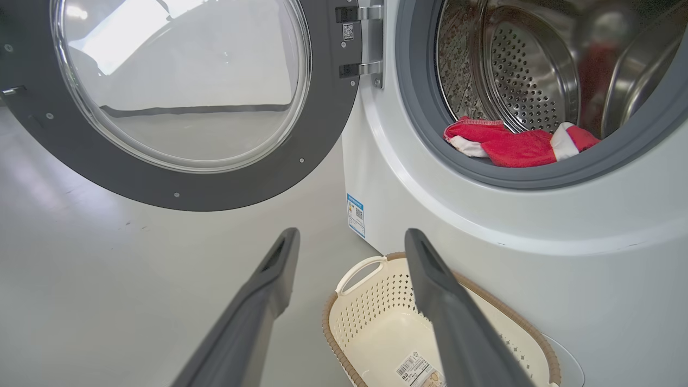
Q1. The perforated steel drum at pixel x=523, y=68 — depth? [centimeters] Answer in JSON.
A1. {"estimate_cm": 55.7}

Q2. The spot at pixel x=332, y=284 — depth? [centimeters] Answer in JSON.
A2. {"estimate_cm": 58.6}

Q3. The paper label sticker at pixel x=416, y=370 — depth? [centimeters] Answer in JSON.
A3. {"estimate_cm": 43.1}

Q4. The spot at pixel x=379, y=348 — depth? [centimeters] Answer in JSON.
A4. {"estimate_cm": 46.5}

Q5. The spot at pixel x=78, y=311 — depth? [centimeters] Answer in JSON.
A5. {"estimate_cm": 53.2}

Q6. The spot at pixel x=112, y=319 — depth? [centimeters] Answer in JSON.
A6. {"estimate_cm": 52.5}

